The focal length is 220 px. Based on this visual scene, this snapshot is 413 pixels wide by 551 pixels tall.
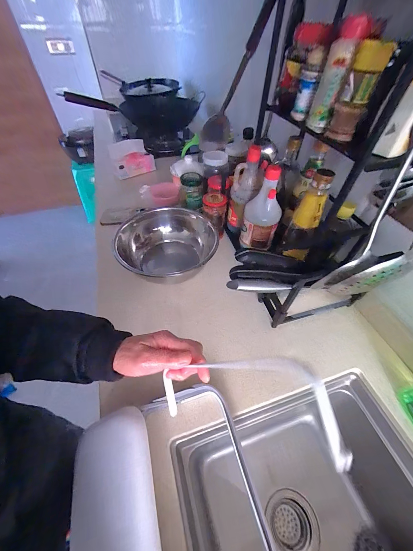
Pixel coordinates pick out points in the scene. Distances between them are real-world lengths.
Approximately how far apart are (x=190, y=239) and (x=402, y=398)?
0.56m

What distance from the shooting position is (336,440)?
145 mm

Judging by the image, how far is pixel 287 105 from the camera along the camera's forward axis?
1.670 feet

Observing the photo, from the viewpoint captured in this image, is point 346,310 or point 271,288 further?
point 346,310

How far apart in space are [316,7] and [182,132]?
0.76 metres

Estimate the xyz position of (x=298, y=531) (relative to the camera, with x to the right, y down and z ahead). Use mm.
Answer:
(197, 551, 461)

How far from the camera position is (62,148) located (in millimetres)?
1539

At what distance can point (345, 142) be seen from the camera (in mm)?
352

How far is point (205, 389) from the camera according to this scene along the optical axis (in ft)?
1.25

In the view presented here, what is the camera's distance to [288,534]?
45.8cm

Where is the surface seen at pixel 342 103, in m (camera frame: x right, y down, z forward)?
(0.196, -0.248, 0.328)

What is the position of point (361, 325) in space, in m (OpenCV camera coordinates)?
(0.341, 0.111, 0.486)

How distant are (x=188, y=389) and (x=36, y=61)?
2.34m

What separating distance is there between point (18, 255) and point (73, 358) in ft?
6.24

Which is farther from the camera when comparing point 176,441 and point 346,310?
point 346,310

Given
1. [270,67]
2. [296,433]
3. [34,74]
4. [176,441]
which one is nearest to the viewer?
[176,441]

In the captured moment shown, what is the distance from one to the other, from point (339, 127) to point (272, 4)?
0.27 meters

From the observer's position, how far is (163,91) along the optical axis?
1224mm

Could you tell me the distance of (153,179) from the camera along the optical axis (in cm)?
90.2

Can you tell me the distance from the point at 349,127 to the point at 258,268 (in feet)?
0.81

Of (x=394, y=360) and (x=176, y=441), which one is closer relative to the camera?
(x=176, y=441)

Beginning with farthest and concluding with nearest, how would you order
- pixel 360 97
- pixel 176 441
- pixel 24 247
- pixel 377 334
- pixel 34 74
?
pixel 24 247
pixel 34 74
pixel 377 334
pixel 176 441
pixel 360 97

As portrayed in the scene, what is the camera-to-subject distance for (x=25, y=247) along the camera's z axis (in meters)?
1.67
